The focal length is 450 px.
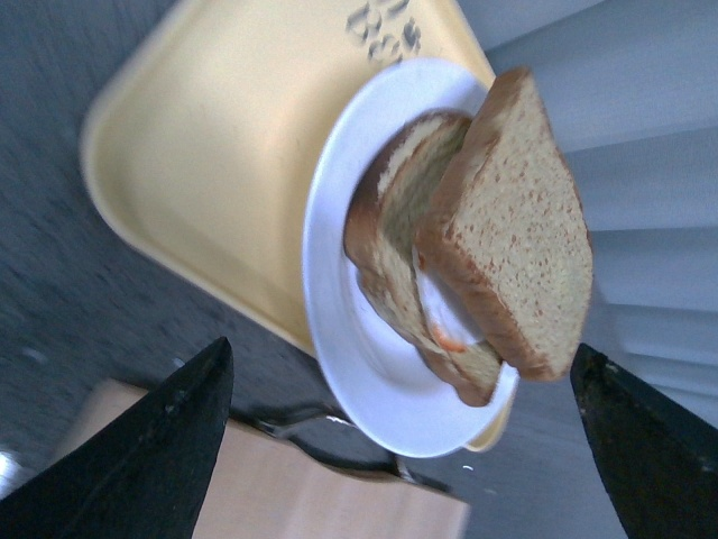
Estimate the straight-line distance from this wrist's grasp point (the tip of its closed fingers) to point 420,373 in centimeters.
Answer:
15.2

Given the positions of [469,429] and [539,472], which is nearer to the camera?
[469,429]

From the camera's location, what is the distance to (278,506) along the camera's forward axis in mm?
187

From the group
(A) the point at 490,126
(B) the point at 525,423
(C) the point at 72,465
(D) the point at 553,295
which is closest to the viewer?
(C) the point at 72,465

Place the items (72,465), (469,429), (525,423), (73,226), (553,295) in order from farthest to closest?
(525,423), (469,429), (553,295), (73,226), (72,465)

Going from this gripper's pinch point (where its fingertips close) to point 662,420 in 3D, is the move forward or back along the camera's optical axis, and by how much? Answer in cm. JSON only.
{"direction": "back", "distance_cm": 2.8}

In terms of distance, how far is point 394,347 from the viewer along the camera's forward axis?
241mm

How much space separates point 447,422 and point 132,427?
0.200 meters

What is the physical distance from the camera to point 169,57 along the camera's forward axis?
0.162 m

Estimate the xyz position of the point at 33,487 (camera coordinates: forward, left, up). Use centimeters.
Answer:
(6.1, 4.5, -2.9)

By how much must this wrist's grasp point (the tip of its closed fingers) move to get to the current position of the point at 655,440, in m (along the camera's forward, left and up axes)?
(-0.027, -0.041, -0.006)

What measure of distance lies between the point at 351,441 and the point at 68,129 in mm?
182

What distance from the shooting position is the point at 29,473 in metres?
0.136

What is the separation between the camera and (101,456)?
66 millimetres

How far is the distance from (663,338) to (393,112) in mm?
512

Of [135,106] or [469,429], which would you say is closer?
[135,106]

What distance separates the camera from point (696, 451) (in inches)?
2.65

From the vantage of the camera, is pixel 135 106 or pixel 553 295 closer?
pixel 135 106

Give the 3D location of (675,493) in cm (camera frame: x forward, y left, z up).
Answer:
(7.1, -5.1, -3.5)

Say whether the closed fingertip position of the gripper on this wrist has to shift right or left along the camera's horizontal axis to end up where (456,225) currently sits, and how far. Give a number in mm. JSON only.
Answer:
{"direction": "right", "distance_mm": 27}

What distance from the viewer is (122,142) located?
150 mm

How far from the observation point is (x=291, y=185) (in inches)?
7.98

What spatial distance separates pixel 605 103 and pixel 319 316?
0.272m

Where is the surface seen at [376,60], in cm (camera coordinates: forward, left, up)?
(24.4, -1.0, 11.8)

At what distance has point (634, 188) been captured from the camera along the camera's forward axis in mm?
384

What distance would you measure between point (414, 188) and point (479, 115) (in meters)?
0.045
